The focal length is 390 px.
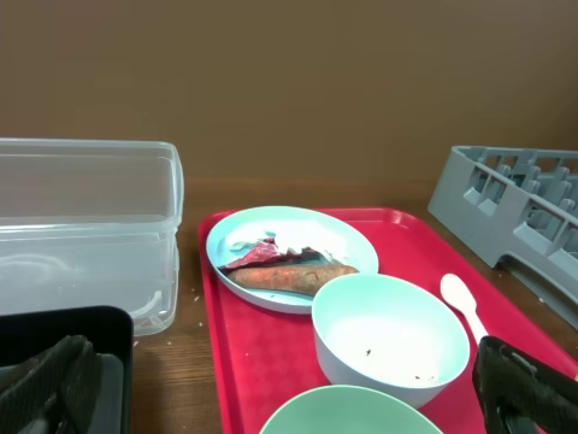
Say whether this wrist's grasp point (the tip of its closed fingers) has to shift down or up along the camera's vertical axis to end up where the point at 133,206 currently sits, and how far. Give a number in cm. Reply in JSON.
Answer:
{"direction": "up", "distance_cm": 4.6}

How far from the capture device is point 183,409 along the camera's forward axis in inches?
10.58

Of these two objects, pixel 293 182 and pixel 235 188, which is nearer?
pixel 235 188

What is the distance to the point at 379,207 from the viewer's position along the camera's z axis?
21.58 inches

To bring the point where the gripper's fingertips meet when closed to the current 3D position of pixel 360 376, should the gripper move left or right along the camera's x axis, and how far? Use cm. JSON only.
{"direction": "right", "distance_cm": 4.8}

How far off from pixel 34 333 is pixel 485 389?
0.966 ft

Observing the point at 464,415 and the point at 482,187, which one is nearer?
the point at 464,415

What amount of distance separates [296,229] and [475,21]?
42.8 cm

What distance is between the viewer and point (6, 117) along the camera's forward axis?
511 millimetres

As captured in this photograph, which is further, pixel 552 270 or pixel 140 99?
pixel 140 99

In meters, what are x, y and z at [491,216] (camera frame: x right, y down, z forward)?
(0.250, -0.001, 0.481)

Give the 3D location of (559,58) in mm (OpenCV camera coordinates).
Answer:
(455, -266, 653)

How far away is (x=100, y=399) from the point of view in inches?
10.39

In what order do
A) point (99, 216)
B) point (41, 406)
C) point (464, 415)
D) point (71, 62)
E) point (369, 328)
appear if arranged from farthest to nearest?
point (71, 62) > point (99, 216) > point (369, 328) > point (464, 415) > point (41, 406)

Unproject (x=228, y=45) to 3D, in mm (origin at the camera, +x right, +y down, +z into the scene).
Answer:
(-83, -234, 531)

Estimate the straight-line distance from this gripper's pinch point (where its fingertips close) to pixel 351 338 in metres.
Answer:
0.248

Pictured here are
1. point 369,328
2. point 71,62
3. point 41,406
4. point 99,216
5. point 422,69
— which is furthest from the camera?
point 422,69

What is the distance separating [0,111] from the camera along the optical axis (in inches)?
19.91

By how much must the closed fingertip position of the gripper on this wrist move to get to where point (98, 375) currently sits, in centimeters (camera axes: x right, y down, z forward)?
(-4.6, 0.5, 0.0)

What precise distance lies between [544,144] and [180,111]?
661mm

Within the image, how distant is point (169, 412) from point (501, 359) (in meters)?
0.244

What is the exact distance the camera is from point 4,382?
6.8cm

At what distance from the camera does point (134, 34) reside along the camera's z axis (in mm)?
499

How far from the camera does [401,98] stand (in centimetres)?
62.3

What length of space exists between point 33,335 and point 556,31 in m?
0.807

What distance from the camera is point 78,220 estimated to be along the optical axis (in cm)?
43.5

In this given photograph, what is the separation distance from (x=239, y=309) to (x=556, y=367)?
0.927ft
